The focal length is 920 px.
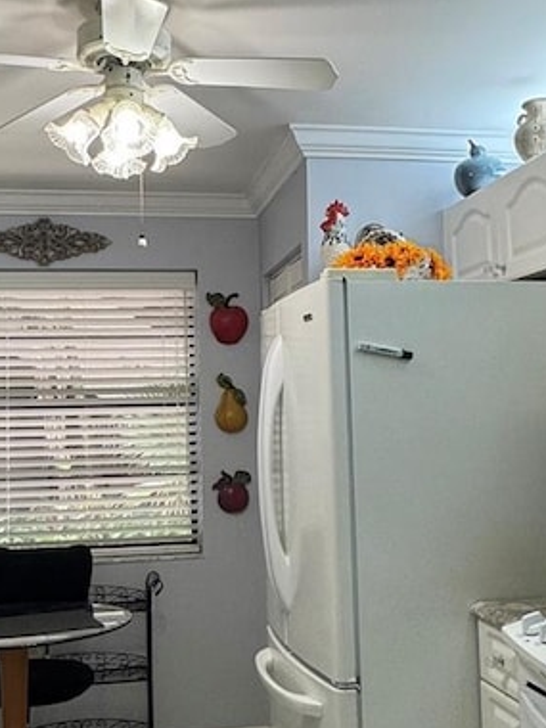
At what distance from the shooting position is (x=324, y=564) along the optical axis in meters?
2.41

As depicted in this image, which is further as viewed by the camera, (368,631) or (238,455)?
(238,455)

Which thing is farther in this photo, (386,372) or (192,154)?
(192,154)

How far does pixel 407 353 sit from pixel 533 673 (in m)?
0.85

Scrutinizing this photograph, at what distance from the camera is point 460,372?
98.1 inches

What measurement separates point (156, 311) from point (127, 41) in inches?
84.4

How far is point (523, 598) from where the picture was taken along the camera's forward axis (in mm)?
2484

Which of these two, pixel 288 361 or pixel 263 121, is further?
pixel 263 121

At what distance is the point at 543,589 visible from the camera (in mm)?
2517

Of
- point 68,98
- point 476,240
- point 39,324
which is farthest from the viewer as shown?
point 39,324

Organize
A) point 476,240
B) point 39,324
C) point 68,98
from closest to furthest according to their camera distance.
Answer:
point 68,98 < point 476,240 < point 39,324

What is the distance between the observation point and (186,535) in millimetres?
4215

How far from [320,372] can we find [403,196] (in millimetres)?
1219

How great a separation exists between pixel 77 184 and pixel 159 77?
162 centimetres

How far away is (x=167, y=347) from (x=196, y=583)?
1088 millimetres

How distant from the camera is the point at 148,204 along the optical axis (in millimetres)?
4202

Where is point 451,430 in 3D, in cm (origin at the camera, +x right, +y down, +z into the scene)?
(48, 18, 247)

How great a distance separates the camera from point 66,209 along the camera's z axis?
4161 mm

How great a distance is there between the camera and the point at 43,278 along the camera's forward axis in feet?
13.7

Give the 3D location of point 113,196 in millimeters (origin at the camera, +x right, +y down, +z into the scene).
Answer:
(-722, -758, 4155)

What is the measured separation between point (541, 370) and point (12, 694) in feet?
6.55

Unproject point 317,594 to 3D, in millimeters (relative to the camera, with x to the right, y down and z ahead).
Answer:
(117, 620, 2463)

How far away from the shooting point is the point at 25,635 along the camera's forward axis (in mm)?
2922
